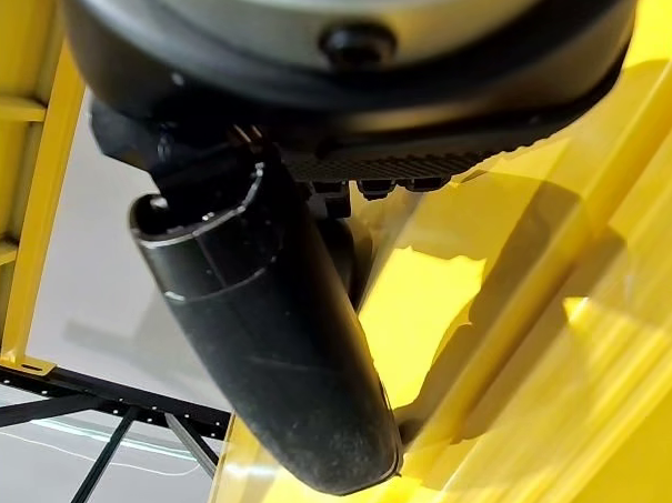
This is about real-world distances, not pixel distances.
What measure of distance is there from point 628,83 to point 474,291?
0.211ft

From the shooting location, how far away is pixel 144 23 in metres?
0.044

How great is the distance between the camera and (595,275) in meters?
0.082

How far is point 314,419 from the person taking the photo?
0.072 meters

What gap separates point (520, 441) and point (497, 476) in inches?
0.52

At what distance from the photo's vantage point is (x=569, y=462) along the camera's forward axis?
0.087 metres

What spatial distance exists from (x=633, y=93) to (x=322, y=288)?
0.288 ft

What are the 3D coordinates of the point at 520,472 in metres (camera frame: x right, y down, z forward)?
(0.052, 0.062, 0.091)

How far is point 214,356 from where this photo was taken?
63mm

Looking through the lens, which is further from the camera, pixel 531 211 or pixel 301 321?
pixel 531 211

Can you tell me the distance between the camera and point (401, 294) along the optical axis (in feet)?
0.503

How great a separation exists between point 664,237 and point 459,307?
0.174ft

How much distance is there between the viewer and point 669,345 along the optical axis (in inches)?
3.09

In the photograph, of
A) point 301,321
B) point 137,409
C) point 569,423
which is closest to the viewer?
point 301,321

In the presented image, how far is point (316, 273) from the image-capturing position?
2.51 inches

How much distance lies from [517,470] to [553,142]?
9.5 centimetres

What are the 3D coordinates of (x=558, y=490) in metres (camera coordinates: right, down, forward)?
(0.061, 0.066, 0.088)

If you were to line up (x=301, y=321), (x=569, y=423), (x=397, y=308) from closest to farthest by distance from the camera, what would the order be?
(x=301, y=321), (x=569, y=423), (x=397, y=308)

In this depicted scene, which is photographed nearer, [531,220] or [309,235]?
[309,235]

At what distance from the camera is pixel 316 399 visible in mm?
70

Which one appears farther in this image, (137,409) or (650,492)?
(137,409)

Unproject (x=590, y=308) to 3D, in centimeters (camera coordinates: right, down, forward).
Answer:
(6.3, 1.4, 8.1)

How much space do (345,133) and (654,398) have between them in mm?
100
